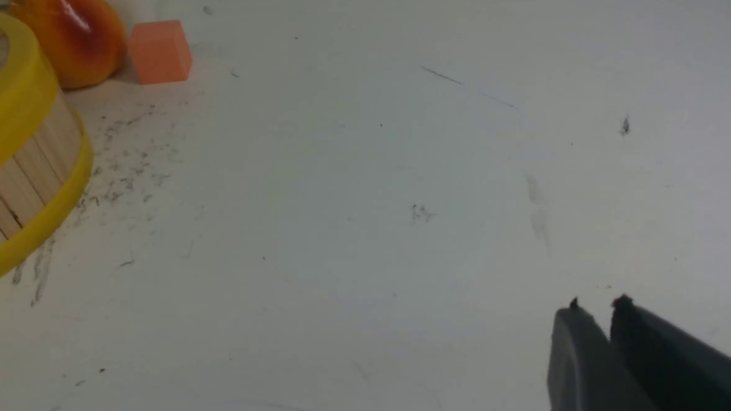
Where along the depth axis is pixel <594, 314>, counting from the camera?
The depth is 0.257 meters.
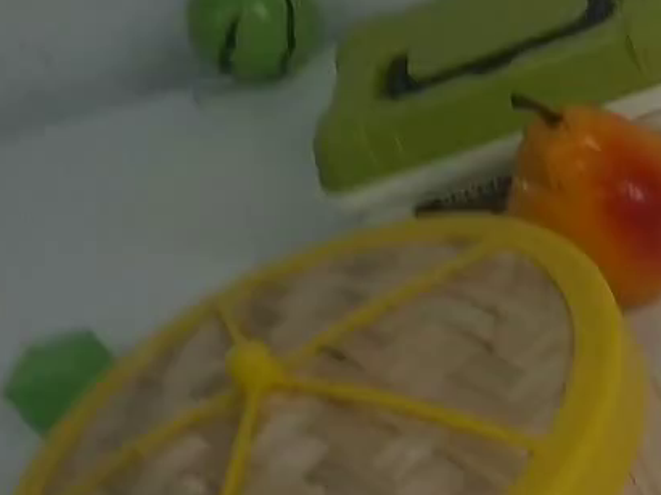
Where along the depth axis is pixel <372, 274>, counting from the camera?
The depth is 0.510 meters.
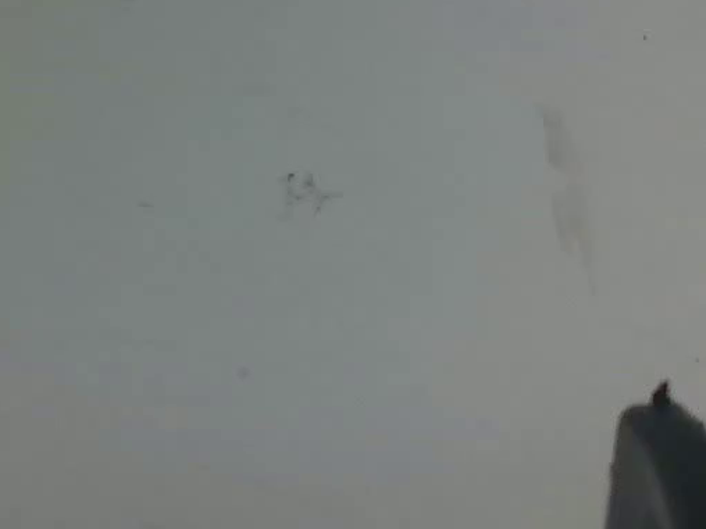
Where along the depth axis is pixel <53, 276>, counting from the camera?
The depth is 0.294 meters.
